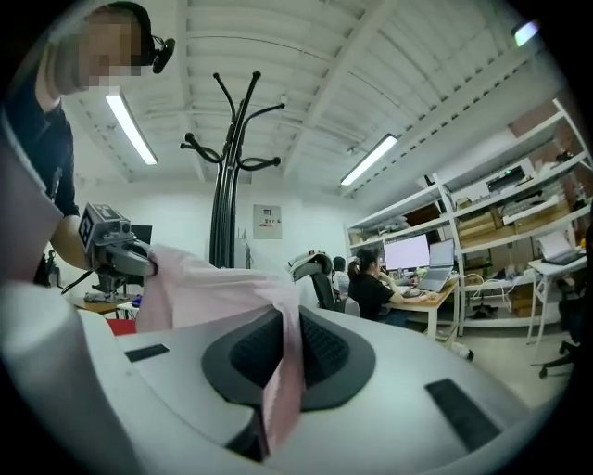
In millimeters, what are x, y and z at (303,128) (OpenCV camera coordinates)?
(111, -1263, 1419)

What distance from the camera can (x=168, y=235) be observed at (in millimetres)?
1827

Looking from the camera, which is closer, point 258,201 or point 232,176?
point 232,176

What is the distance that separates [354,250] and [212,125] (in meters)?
3.213

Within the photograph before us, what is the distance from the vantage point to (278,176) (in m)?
2.521

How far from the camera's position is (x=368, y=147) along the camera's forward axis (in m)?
1.963

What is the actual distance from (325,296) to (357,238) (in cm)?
202.8

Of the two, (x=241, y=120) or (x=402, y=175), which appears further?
(x=402, y=175)

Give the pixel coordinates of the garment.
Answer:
(278, 391)

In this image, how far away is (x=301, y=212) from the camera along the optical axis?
2.489 m

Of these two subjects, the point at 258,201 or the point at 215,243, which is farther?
the point at 258,201

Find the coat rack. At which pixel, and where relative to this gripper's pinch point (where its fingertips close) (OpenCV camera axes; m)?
[226,176], offset (-0.155, -0.195, 0.198)

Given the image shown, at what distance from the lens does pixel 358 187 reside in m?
3.230

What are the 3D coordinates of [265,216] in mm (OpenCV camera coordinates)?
(-462, -306, 2227)

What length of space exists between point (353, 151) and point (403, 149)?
122.8cm

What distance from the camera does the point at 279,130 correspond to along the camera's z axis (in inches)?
65.56

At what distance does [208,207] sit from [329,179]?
244.4cm

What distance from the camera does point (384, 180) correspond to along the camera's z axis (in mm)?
2585

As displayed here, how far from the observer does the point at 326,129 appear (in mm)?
1672
